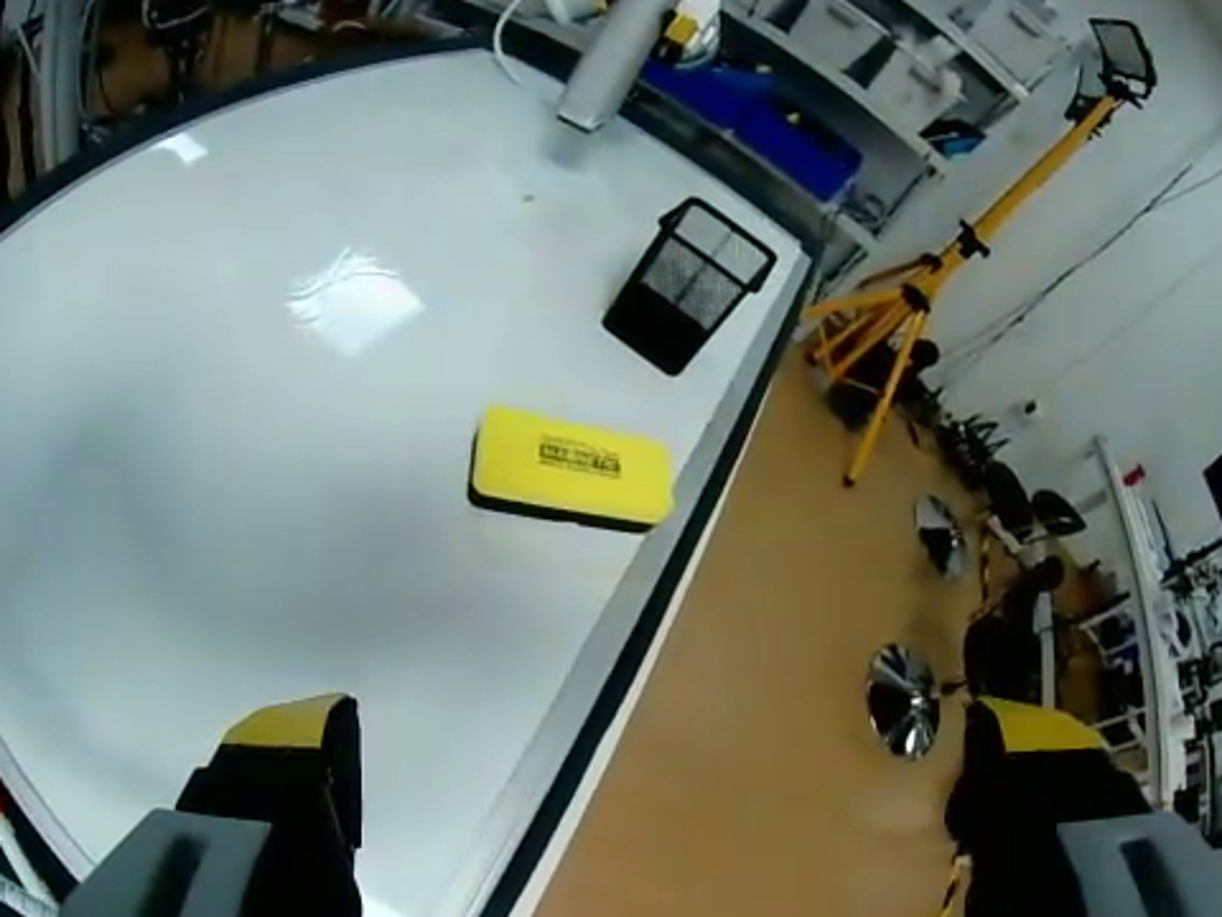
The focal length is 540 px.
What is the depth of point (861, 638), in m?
1.490
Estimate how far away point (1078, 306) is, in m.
1.875
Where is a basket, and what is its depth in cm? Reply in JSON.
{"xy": [703, 261], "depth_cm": 32.1}
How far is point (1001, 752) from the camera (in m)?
0.076
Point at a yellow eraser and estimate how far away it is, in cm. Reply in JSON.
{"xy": [538, 464], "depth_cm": 26.9}
